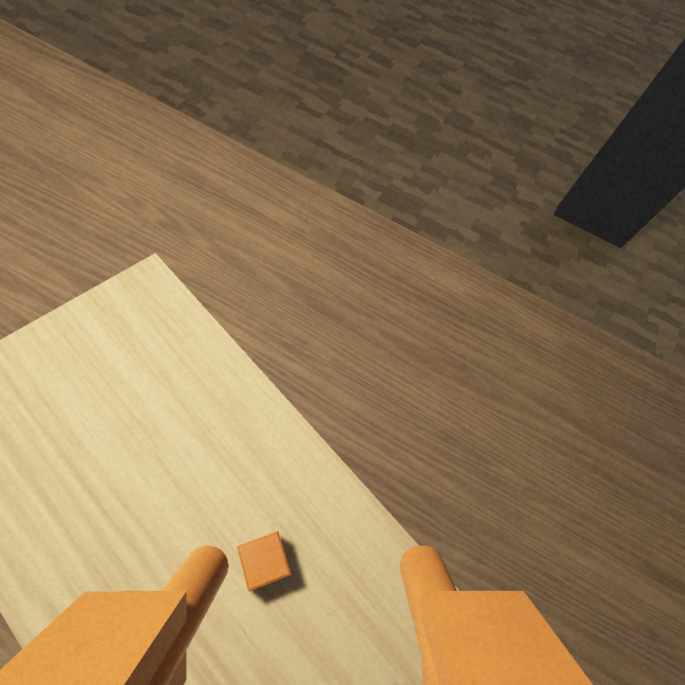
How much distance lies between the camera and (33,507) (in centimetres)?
30.7

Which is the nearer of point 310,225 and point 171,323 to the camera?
point 171,323

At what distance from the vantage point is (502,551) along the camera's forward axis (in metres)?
0.334

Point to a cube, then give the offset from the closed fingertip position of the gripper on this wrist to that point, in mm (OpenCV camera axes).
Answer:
[263, 560], offset (-39, 65, 143)

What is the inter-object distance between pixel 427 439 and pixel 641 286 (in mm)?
1668

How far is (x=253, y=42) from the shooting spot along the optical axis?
6.577 ft

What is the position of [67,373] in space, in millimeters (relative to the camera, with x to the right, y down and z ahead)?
(-202, 23, 349)

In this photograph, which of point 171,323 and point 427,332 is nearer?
point 171,323

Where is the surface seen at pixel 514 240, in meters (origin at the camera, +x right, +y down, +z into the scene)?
(0.615, -0.365, 1.695)

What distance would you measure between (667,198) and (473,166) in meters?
0.658

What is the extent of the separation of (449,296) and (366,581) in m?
0.243

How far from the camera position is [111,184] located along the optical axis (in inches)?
17.06

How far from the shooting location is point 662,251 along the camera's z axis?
69.69 inches

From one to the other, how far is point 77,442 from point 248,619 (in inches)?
6.53

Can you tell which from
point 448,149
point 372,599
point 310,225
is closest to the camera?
point 372,599

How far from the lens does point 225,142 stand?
1.561 feet

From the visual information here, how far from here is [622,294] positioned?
1.649 meters

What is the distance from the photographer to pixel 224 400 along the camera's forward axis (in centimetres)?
35.6
